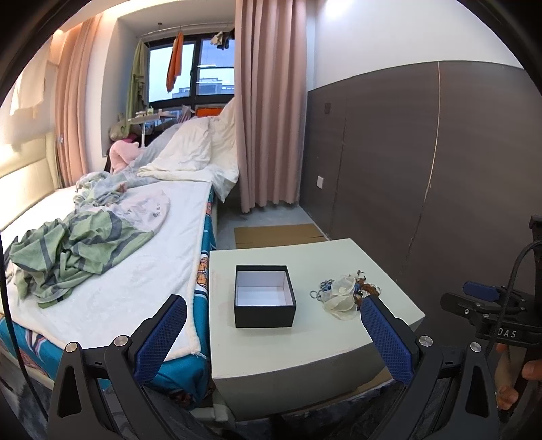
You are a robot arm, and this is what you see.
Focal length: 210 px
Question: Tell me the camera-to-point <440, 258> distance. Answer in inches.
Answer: 24 in

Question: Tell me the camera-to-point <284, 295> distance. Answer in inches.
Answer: 16 in

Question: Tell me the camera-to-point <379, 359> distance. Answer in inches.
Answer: 15 in

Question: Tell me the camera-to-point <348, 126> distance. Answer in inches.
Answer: 45 in

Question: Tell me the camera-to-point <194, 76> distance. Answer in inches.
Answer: 80 in

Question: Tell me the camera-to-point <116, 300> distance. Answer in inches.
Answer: 14 in

